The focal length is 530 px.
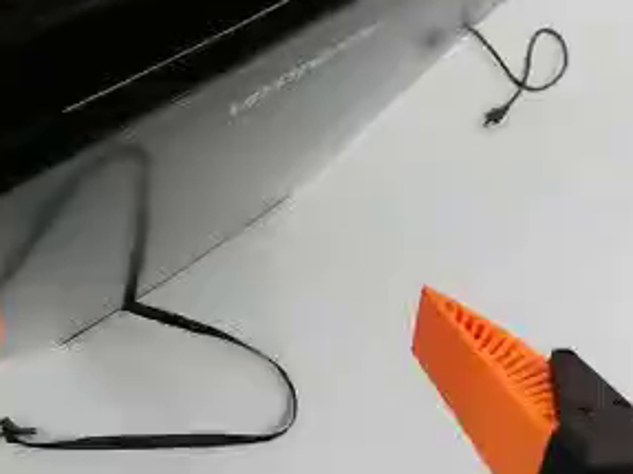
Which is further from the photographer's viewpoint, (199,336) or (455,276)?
(455,276)

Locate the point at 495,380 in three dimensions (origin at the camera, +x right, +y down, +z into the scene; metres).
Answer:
(0.044, 0.036, 0.150)

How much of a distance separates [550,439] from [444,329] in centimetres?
5.0

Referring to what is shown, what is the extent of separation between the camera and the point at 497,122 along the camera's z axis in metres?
1.12

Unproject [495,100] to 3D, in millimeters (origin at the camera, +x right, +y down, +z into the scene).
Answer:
(351, -278, 1126)

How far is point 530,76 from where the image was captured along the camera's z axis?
1162mm

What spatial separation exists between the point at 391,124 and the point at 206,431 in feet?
2.11

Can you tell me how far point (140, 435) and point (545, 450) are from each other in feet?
2.61

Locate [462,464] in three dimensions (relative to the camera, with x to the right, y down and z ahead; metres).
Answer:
(0.228, 0.368, 0.965)

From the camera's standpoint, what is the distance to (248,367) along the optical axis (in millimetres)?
882

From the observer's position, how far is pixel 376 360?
3.122ft

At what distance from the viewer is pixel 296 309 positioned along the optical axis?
0.92m

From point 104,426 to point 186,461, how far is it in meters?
0.14

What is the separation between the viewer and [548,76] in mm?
1175

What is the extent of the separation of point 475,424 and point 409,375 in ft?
2.73

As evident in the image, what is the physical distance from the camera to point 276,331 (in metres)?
0.91

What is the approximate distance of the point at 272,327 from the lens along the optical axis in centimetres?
90.5

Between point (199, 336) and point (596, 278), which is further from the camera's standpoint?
point (596, 278)

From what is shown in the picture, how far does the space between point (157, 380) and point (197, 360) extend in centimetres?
7.0

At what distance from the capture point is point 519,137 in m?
1.12
